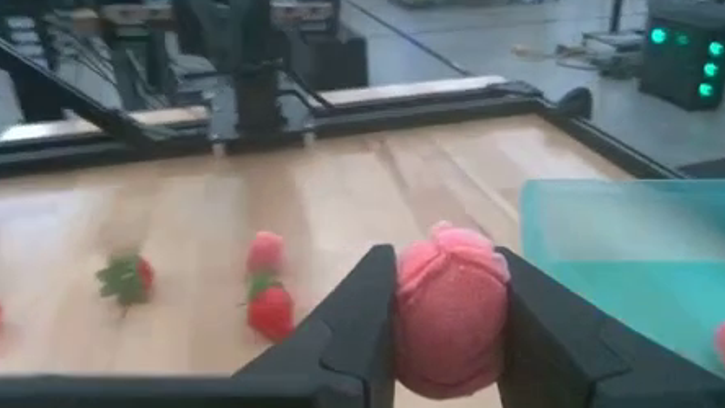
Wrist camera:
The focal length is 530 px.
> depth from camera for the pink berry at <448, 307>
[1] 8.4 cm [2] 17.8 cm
1
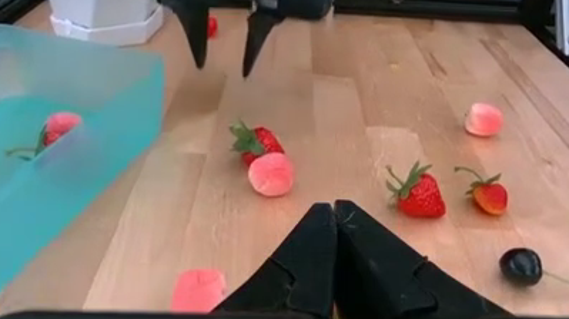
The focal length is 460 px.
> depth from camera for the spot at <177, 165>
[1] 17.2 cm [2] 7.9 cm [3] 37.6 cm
3
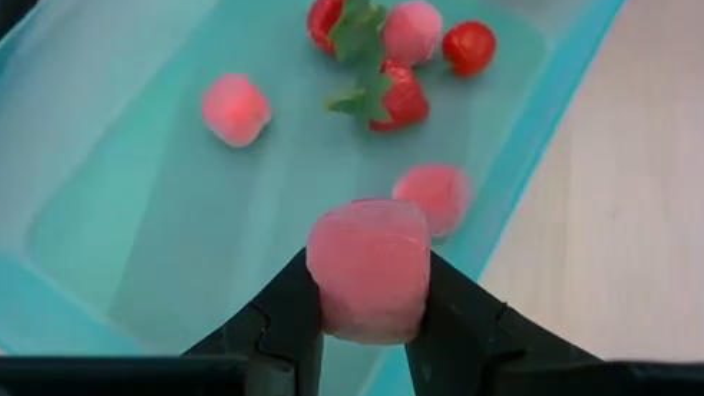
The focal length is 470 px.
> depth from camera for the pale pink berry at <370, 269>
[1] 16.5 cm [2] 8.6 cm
2
